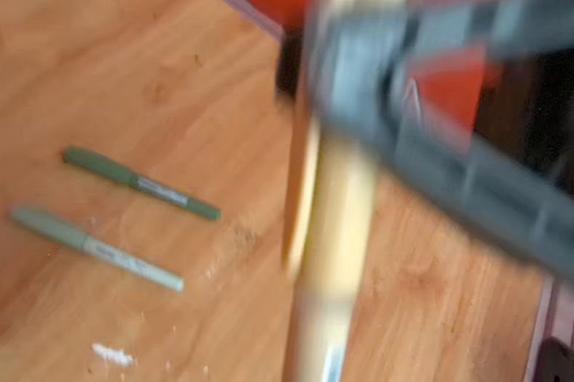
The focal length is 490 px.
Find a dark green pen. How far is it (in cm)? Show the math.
Location: (78, 156)
Endpoints: (64, 150), (220, 213)
Apparent size = √((220 − 64)² + (213 − 150)²) = 168 px
Real size ≈ 13.9 cm
Depth = focal length × real size ÷ apparent size = 490 × 13.9 ÷ 168 = 40.5 cm
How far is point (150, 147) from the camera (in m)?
0.449
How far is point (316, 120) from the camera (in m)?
0.080
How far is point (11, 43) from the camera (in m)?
0.462
